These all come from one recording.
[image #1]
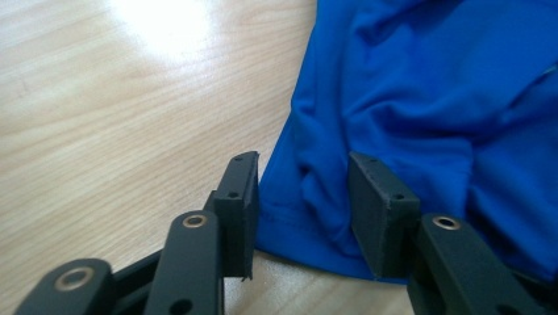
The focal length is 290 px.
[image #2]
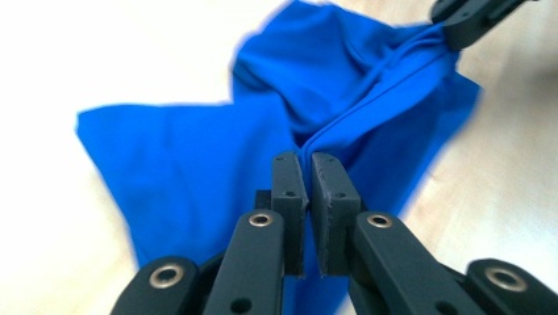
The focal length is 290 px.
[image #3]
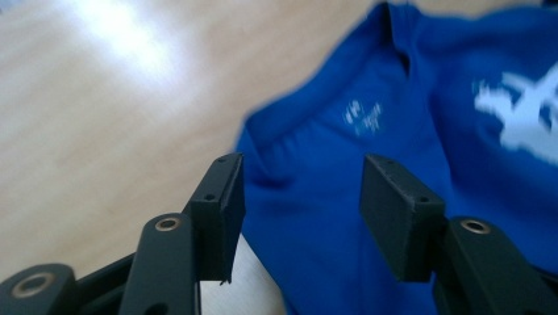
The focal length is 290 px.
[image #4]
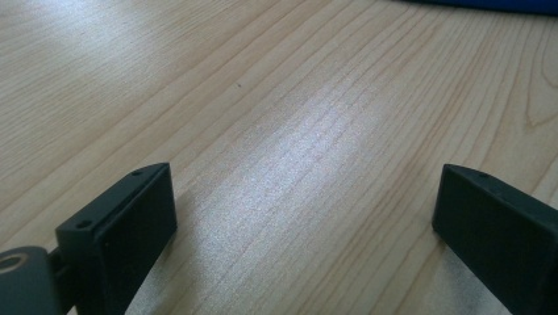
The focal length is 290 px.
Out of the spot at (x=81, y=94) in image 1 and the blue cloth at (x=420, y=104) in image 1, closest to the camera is the blue cloth at (x=420, y=104) in image 1.
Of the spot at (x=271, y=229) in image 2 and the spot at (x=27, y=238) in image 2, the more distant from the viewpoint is the spot at (x=27, y=238) in image 2.
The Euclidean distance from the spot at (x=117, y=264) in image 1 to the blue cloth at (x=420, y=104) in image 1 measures 4.8 in.
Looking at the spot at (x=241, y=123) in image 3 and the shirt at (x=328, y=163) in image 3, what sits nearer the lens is the shirt at (x=328, y=163) in image 3.
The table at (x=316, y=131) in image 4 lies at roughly 4.6 in from the camera.
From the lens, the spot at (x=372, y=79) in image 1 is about 4.1 in away.
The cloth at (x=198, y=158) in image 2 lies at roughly 7.0 in from the camera.
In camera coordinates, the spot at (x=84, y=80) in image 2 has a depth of 10.0 in.
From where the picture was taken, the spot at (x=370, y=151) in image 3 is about 6.2 in away.
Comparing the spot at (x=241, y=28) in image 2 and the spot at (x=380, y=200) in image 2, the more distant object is the spot at (x=241, y=28) in image 2.
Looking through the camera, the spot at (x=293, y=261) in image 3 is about 4.8 in away.
